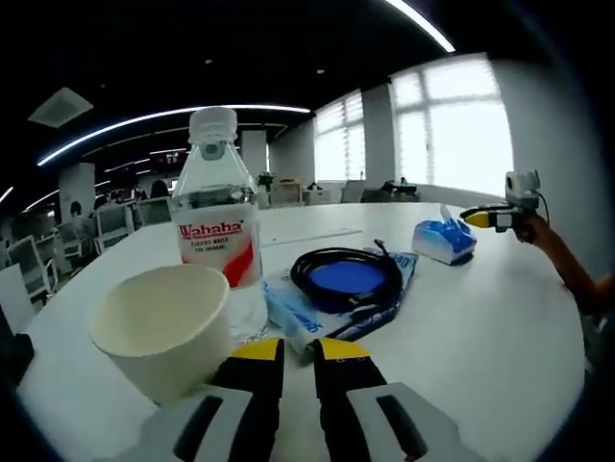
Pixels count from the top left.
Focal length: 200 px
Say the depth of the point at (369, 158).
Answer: 307.5 cm
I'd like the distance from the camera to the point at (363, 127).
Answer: 304.6 cm
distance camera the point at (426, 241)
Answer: 34.5 cm
